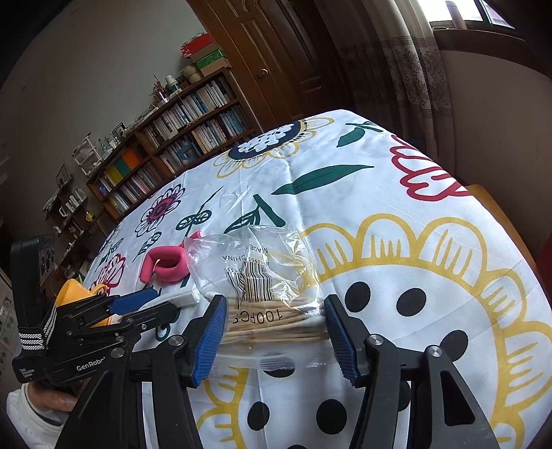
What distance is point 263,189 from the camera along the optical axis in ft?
0.822

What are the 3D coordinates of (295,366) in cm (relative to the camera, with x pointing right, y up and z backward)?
(1.0, -7.0, -10.7)

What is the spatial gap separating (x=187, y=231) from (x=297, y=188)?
0.498 ft

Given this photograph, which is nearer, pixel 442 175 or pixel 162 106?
pixel 442 175

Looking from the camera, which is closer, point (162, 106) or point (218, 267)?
point (218, 267)

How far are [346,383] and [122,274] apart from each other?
1.134ft

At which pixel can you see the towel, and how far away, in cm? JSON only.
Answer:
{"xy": [186, 297], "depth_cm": 16.7}

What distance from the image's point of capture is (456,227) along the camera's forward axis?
0.371ft

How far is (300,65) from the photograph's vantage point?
118.0 centimetres

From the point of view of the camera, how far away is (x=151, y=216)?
0.387m

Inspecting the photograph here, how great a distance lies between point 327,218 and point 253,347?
11.6 cm

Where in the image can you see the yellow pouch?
[74, 292]

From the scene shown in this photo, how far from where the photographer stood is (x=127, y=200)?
62.80 inches

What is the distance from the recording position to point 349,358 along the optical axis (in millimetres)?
69

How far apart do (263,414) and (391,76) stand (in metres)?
1.440

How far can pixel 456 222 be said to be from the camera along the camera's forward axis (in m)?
0.115

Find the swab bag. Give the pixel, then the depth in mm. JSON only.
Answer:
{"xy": [262, 276], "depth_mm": 115}

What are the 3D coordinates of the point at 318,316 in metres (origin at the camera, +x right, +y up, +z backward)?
(0.022, -0.040, -0.110)

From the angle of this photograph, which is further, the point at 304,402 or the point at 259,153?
the point at 259,153

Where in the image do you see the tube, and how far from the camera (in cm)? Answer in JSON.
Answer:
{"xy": [166, 266], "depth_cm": 21.7}

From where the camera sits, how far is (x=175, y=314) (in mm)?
170
